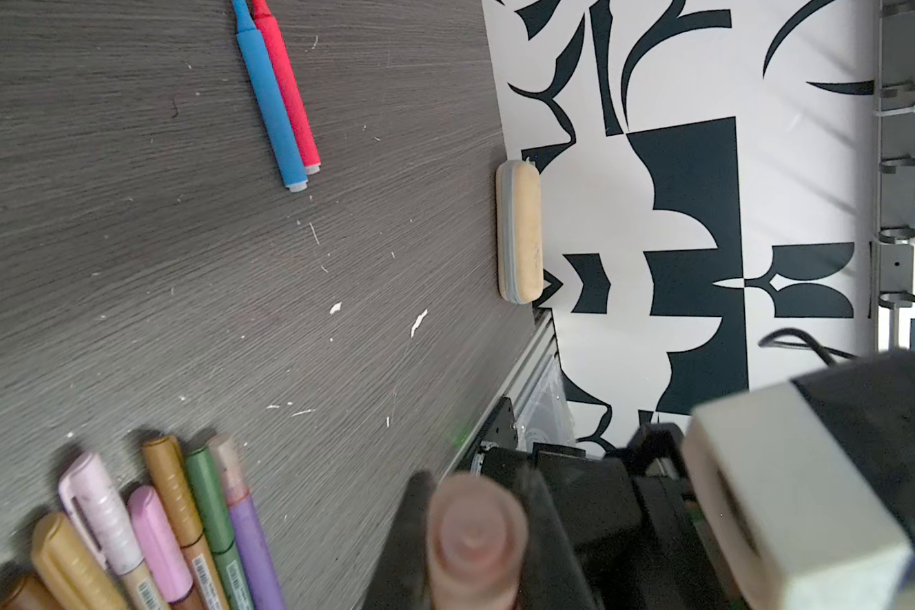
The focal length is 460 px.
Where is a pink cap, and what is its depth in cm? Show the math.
Pixel: (152, 528)
Edge pixels: (136, 489), (181, 598)
Size in the image = sqrt((181 - 136)^2 + (598 - 489)^2) = 118 px
Actual size: about 6.0 cm
Distance = focal length * actual size / size in the image = 460 * 6.0 / 118 = 23.4 cm
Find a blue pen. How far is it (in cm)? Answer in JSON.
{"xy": [249, 37], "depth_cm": 29.1}
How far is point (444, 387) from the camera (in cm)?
48.9
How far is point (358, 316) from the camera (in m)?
0.380
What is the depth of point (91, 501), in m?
0.208
